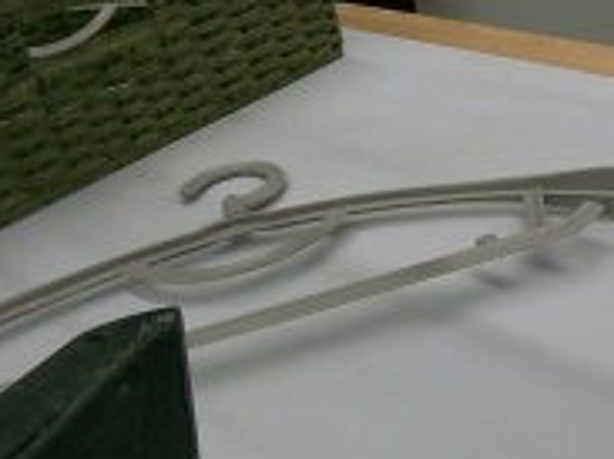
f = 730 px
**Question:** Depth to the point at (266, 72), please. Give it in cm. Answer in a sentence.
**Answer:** From the viewpoint of this photo, the point at (266, 72) is 57.5cm away.

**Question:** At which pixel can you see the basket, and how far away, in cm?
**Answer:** (38, 88), 47.9cm

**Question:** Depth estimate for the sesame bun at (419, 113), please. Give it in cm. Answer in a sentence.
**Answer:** I don't see any sesame bun in this image.

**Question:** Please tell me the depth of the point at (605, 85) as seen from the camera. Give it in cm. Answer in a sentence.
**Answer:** From the viewpoint of this photo, the point at (605, 85) is 47.8cm away.

